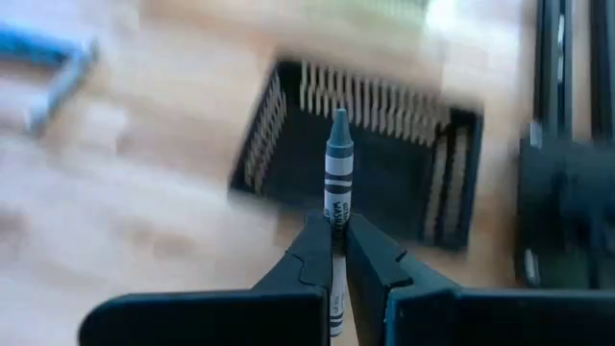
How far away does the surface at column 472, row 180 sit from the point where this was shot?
0.211 m
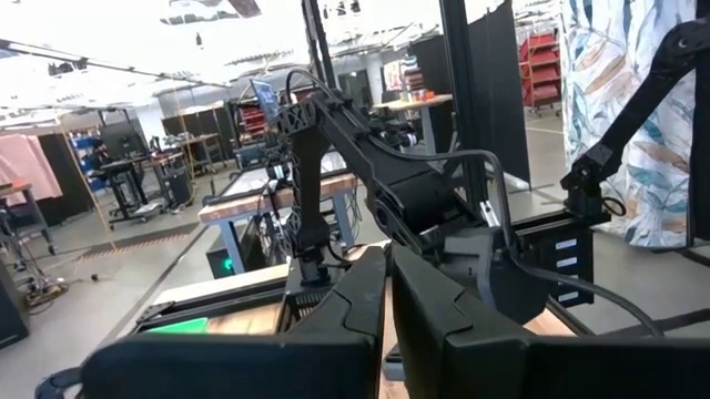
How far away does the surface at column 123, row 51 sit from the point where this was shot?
4.486 m
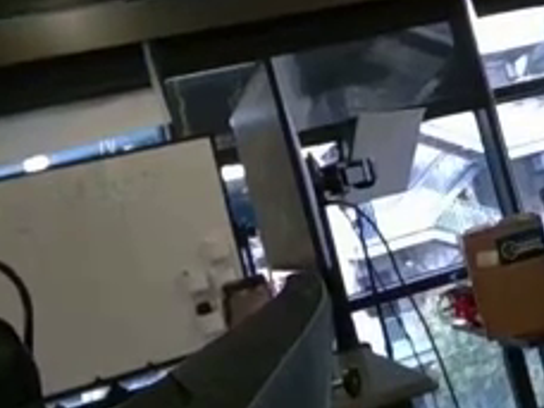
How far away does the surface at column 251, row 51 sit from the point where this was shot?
3.653 m
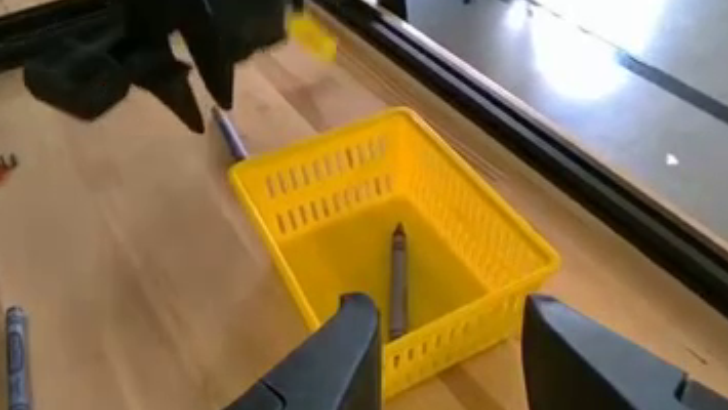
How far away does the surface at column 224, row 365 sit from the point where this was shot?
0.341 m
